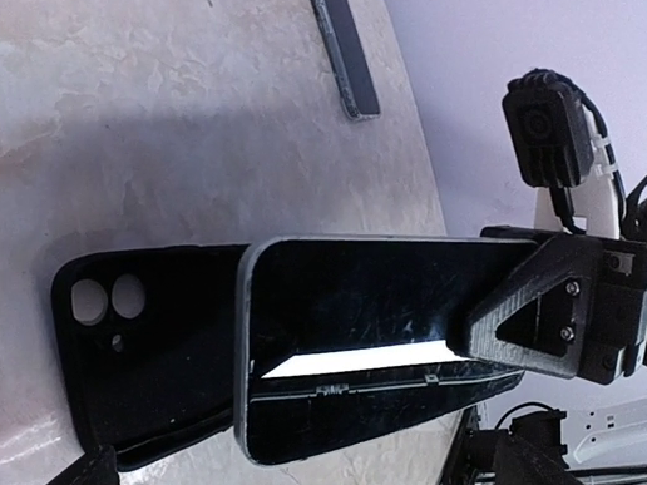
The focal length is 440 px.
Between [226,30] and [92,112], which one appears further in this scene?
[226,30]

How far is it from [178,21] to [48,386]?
0.182 meters

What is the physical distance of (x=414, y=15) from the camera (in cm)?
66.8

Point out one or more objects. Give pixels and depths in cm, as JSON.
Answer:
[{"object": "case", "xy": [149, 340], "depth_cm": 15.5}]

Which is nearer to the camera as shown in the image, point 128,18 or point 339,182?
point 128,18

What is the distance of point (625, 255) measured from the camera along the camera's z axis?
17.6 cm

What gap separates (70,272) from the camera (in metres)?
0.128

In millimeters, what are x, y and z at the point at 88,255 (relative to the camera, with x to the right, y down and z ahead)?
(-82, 4, 140)

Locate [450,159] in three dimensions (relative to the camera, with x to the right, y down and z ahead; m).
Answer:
(0.208, -0.135, 0.695)

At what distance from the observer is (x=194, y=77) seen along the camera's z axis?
0.208m

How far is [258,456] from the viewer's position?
116 mm

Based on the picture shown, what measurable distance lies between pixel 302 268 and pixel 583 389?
772 millimetres

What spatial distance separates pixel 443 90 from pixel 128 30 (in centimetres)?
59.8

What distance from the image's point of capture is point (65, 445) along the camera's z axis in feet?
0.386

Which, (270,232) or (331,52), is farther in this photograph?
(331,52)

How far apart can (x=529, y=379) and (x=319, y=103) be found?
0.644m

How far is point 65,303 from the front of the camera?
0.125 meters

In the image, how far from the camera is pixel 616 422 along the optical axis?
1.546 feet
